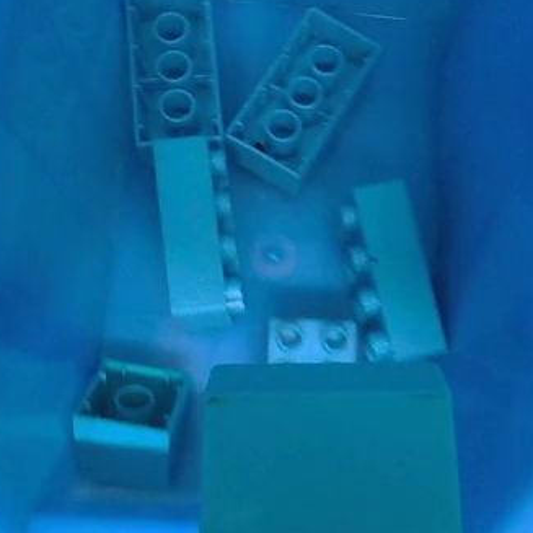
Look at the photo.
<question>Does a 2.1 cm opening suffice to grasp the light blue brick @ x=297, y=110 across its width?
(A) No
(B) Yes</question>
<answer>A</answer>
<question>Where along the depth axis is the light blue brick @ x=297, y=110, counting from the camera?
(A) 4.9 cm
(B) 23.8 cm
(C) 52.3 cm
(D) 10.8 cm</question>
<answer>B</answer>
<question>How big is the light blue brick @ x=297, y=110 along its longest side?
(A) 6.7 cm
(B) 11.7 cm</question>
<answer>A</answer>
